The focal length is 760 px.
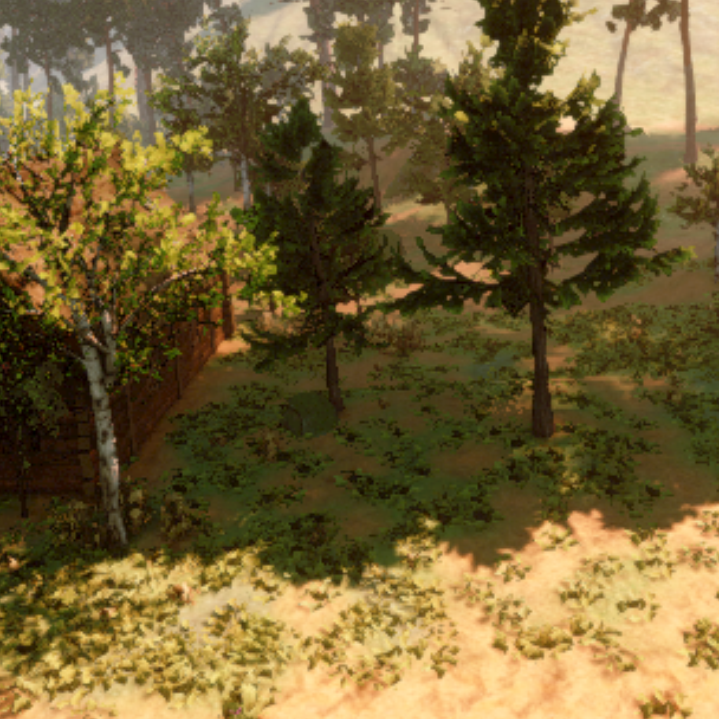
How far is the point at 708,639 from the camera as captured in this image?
1392 centimetres

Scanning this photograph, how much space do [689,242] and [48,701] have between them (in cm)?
3491

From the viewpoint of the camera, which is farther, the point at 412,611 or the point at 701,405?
the point at 701,405

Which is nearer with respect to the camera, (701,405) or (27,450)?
(27,450)

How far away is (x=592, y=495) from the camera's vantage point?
58.7ft

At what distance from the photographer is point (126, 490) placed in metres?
18.0

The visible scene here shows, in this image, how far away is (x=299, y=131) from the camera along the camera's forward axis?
63.4ft

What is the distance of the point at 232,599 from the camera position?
15913mm

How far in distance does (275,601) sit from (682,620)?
7384mm

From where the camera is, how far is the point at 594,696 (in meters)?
13.3

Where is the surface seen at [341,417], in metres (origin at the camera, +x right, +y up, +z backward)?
(-0.55, -1.46, -22.23)

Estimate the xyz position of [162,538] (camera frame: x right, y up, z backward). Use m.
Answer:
(-4.50, -3.84, -17.96)

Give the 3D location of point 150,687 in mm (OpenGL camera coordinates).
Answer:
(-3619, -5409, -14073)

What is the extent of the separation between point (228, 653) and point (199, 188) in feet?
186

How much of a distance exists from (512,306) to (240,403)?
9379mm

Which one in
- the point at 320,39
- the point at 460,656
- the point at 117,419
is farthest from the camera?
the point at 320,39

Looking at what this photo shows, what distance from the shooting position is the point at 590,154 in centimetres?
1697

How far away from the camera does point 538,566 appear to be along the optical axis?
16.1m

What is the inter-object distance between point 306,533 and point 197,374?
10795mm

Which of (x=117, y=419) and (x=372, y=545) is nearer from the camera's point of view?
(x=372, y=545)

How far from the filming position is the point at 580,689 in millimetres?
13437

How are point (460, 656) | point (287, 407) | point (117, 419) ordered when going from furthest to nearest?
1. point (287, 407)
2. point (117, 419)
3. point (460, 656)

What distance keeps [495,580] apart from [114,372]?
28.5ft
